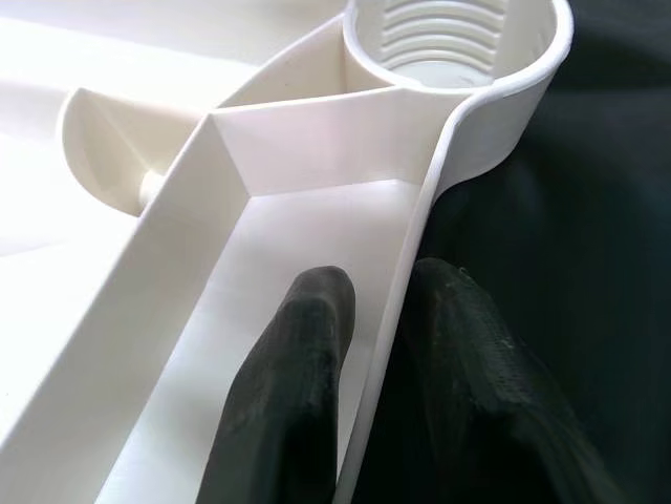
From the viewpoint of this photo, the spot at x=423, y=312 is 7.6 cm away.
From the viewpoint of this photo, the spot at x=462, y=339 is 6.5 cm away.
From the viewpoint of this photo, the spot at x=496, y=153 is 12.5 cm away.
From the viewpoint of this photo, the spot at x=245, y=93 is 13.3 cm away.
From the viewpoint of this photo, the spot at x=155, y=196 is 11.3 cm away.
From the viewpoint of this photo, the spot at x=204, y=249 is 12.9 cm away.
